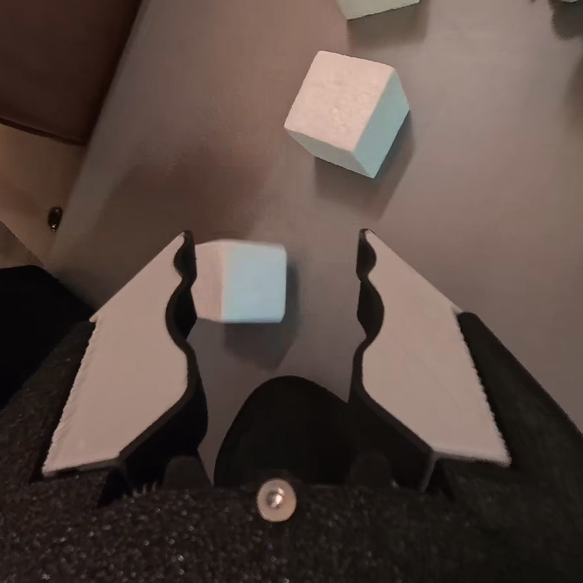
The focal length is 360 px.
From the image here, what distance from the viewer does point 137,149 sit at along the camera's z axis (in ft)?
1.10

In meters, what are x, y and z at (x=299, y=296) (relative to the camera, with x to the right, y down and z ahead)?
(0.004, 0.002, 0.259)

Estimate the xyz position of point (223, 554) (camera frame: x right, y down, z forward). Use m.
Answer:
(-0.009, 0.033, 0.048)

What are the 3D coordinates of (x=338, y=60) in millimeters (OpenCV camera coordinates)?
(26, -129, 192)

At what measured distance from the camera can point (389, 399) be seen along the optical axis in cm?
7.3

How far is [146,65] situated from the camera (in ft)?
1.09

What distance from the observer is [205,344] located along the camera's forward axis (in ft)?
0.97

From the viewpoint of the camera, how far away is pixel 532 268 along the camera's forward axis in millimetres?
197

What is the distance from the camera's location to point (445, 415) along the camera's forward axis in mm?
71

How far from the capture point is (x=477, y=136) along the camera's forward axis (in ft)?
0.68

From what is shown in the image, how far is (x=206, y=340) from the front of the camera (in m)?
0.30

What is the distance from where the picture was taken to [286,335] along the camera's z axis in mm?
263
